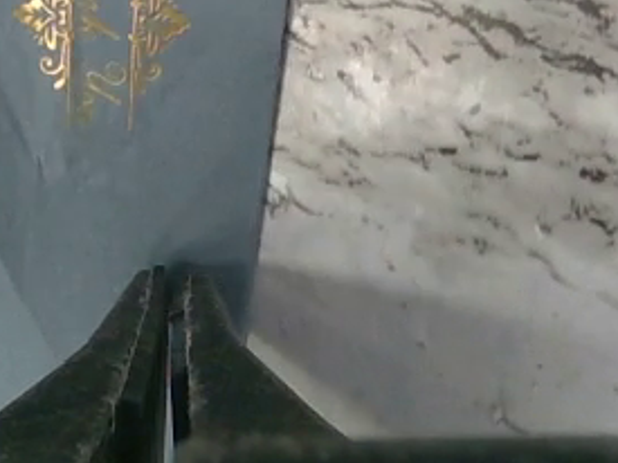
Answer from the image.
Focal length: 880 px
Prompt: Say the depth of the spot at (23, 441). (in centimeters) Use a full sentence.
Response: The camera sees the spot at (23, 441) at a depth of 7.8 cm.

Prompt: In the actual world, the spot at (558, 345) is how far from the spot at (23, 441), in centimeters? Use a full sentence.
Response: The actual distance between the spot at (558, 345) and the spot at (23, 441) is close to 8.0 cm.

Prompt: how far away is the spot at (425, 248) from the camera in this shot
(in centimeters) Use a full sentence.
Response: The z-distance from the camera to the spot at (425, 248) is 13.4 cm.

Prompt: Tell me the distance between the camera and the spot at (592, 149). (in centimeters) Use a full sentence.
Response: In camera coordinates, the spot at (592, 149) has a depth of 11.8 cm.

Prompt: Please estimate how far the spot at (392, 25) lies from the spot at (592, 149). (in centimeters) Use a full sentence.
Response: In the real scene, the spot at (392, 25) and the spot at (592, 149) are separated by 3.1 cm, point to point.

Prompt: camera to the spot at (558, 345) distance pls
(in centimeters) Use a full sentence.
Response: Along the camera's viewing axis, the spot at (558, 345) is 13.0 cm out.

